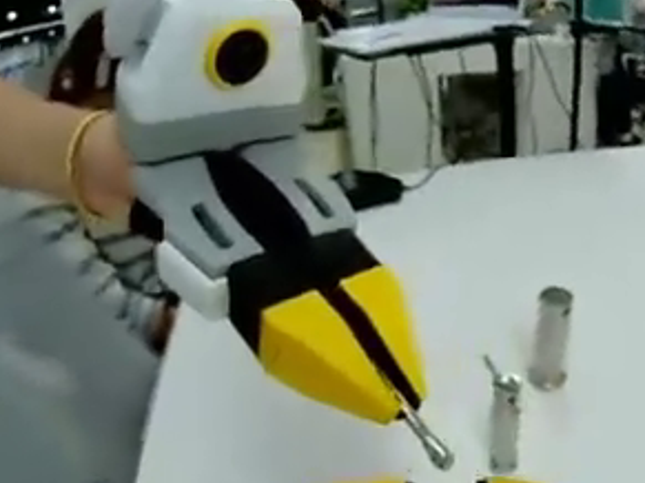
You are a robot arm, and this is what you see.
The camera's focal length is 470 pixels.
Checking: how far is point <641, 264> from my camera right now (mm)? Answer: approx. 333 millimetres
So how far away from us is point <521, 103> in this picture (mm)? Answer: approx. 1908 millimetres
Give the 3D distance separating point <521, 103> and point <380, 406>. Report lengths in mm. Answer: approx. 2089 millimetres
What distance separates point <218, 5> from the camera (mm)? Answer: approx. 152 millimetres
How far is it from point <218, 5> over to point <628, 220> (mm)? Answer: approx. 429 millimetres
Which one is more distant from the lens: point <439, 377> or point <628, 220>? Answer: point <628, 220>
